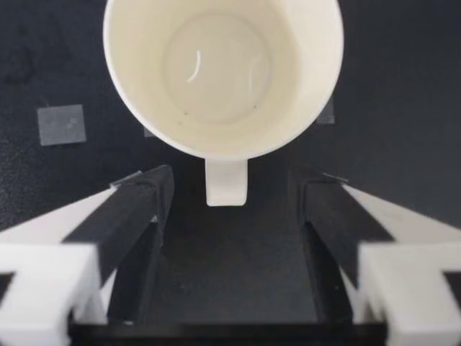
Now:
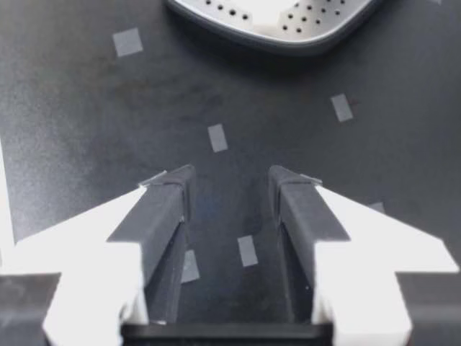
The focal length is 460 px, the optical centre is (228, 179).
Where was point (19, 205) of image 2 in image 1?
out of view
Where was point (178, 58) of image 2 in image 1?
out of view
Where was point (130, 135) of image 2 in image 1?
out of view
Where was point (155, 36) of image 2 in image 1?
out of view
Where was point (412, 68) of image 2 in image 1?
out of view
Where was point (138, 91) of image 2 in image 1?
out of view
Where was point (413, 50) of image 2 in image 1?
out of view
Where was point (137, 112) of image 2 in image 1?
out of view
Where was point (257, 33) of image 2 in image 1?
out of view
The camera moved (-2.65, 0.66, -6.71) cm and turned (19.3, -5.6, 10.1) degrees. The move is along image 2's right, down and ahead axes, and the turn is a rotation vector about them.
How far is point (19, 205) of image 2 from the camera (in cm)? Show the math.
Match in image 1: out of view, so can't triangulate
Estimated depth ~ 31.2 cm
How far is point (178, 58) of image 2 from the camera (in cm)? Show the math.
Match in image 1: out of view, so can't triangulate
Estimated depth ~ 33.0 cm
